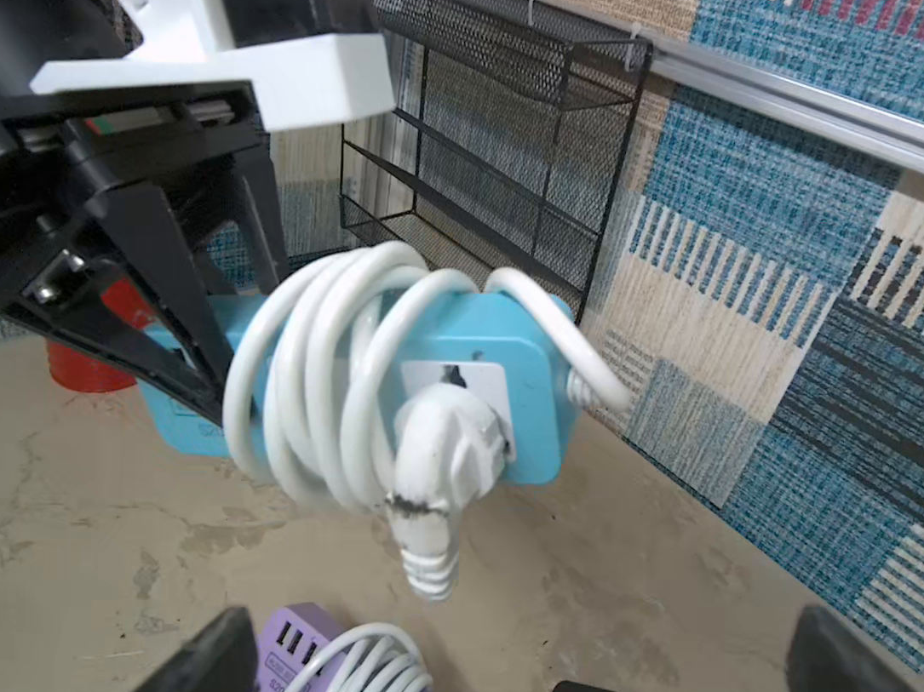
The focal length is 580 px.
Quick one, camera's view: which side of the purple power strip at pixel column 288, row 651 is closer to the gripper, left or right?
Right.
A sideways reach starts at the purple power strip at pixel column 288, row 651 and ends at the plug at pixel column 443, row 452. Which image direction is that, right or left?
Right.
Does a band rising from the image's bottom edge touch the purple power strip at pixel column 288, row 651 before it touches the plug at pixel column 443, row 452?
Yes.
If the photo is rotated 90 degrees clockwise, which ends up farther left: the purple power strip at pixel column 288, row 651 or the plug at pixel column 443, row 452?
The purple power strip.
